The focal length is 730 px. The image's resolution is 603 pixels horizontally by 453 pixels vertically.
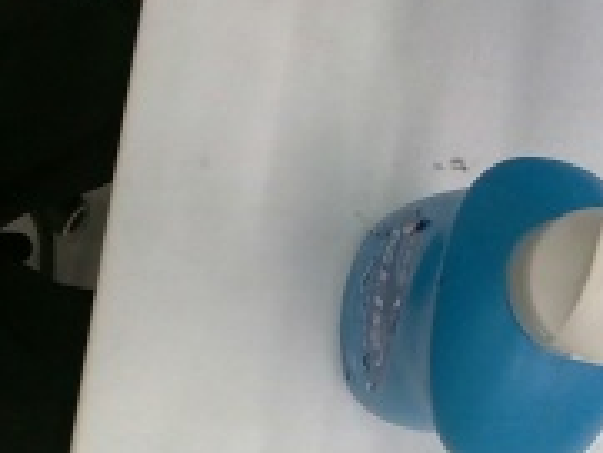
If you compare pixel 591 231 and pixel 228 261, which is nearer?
pixel 591 231

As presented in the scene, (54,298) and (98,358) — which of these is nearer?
(98,358)

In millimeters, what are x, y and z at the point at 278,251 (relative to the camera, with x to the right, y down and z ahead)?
(-12, 12, 346)

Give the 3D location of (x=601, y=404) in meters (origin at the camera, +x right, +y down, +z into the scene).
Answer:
(0.072, 0.043, 0.185)

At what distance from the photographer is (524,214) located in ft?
0.60

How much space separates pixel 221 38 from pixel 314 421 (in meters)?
0.19

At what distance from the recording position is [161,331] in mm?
336

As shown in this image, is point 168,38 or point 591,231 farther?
point 168,38

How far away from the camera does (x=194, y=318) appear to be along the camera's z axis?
1.110 feet

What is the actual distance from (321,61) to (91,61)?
17.4cm

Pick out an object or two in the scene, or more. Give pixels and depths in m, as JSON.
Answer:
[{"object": "white cap", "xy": [584, 281], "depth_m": 0.154}]

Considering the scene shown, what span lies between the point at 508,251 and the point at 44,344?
356 mm

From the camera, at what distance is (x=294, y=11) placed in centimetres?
36.2

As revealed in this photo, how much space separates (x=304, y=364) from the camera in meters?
0.34

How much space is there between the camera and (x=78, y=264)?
0.96 metres

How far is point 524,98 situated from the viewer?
36.8 centimetres

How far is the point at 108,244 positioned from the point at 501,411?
0.689 feet

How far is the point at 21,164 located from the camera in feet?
1.49
